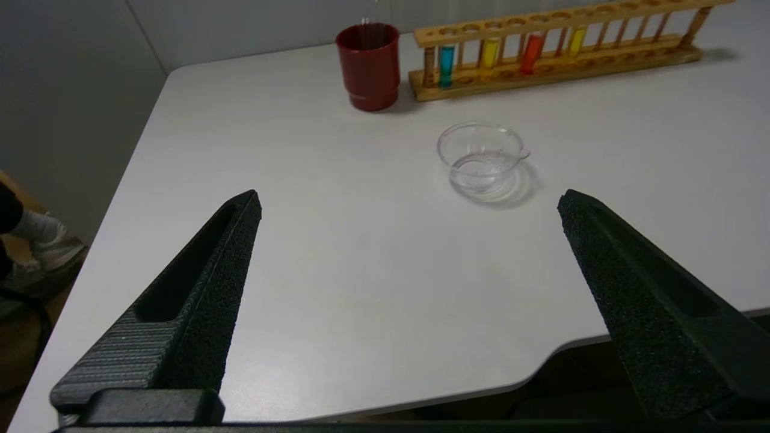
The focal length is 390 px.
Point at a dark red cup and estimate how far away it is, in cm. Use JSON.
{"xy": [375, 61], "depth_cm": 47.1}
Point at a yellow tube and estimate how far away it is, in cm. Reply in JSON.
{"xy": [579, 30], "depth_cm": 49.9}
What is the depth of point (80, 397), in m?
0.063
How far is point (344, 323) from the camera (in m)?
0.330
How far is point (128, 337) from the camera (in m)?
0.072
